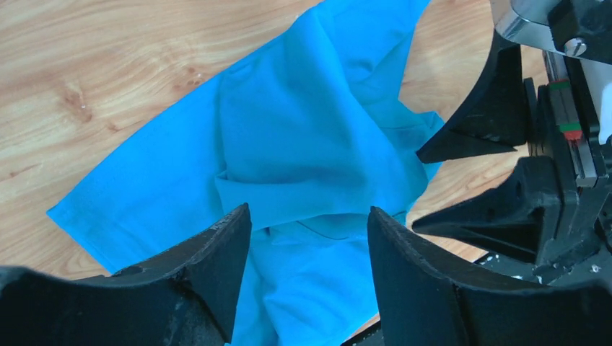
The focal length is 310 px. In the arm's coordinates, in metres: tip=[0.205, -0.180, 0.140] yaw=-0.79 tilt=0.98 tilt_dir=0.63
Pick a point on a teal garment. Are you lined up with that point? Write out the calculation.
Teal garment: pixel (291, 138)
Where the gripper would land if it went straight down: (286, 207)
Gap right in the picture ≈ 0.003 m
Gap up in the picture ≈ 0.048 m
Picture right, in the arm's axes = (cos(yaw), sin(yaw)) = (cos(-0.79), sin(-0.79)) = (0.704, -0.710)
Picture up, in the arm's axes = (-sin(yaw), cos(yaw)) = (0.710, 0.704)
Move = gap right × picture right + gap up × picture up = 0.003 × (0.704, -0.710) + 0.048 × (0.710, 0.704) = (0.036, 0.032) m
Target = tip + move = (0.205, -0.180) + (0.036, 0.032) = (0.241, -0.148) m
Distance to move = √(0.036² + 0.032²) = 0.048 m
Lined up (within 0.02 m)? 0.048 ≥ 0.02, so no
